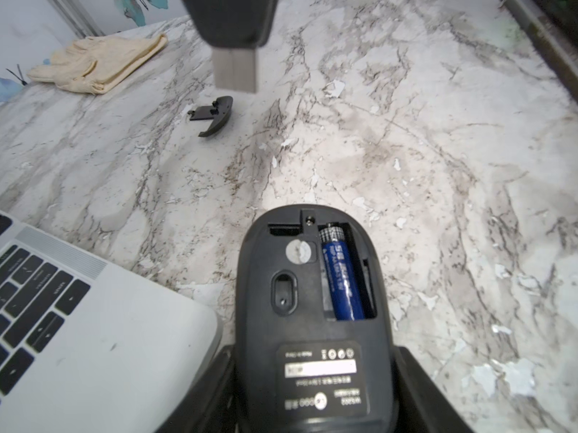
In this picture, how far from the camera is the surface at x=532, y=321?
[A] 18 centimetres
[B] 9 centimetres
[C] 4 centimetres
Answer: B
From the surface at x=199, y=310, how far is the surface at x=421, y=297?
[A] 11 centimetres
[B] 5 centimetres
[C] 3 centimetres
Answer: A
How much farther from the viewer is the surface at x=409, y=131 than the surface at x=421, y=297?
[A] 4 centimetres
[B] 6 centimetres
Answer: B
Which of the surface at x=199, y=310 and the surface at x=301, y=383 is at the front, depth-wise?
[A] the surface at x=301, y=383
[B] the surface at x=199, y=310
Answer: A
Need depth of the surface at x=569, y=149 from the camera.
[A] 3 centimetres
[B] 25 centimetres
[C] 6 centimetres
[D] 12 centimetres
Answer: D
